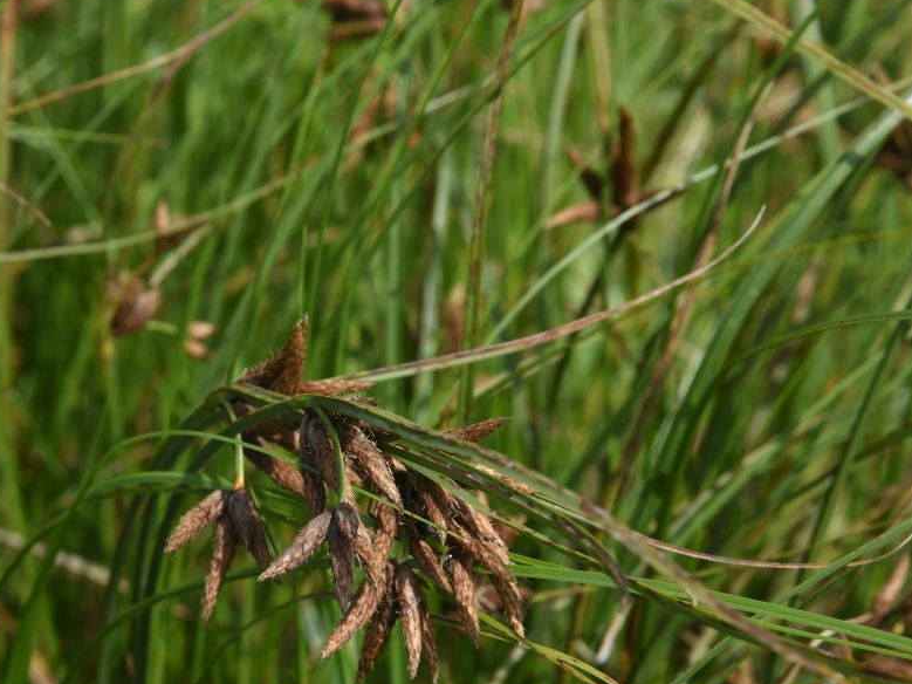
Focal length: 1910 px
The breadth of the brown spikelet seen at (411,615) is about 0.4 centimeters.
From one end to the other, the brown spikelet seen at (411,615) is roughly 1.6 centimeters.
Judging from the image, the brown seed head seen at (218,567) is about 1.5 centimeters long.
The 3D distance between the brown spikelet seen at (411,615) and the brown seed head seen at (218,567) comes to 3.2 centimeters.
